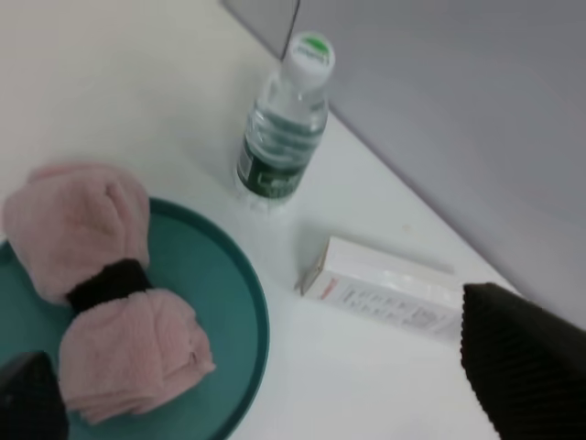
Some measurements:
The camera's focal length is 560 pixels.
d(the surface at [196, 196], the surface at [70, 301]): 16.5 centimeters.
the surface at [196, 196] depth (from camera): 51.5 centimeters.
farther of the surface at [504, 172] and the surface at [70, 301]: The surface at [504, 172].
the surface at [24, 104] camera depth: 50.9 centimeters.
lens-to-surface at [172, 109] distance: 55.3 centimeters.
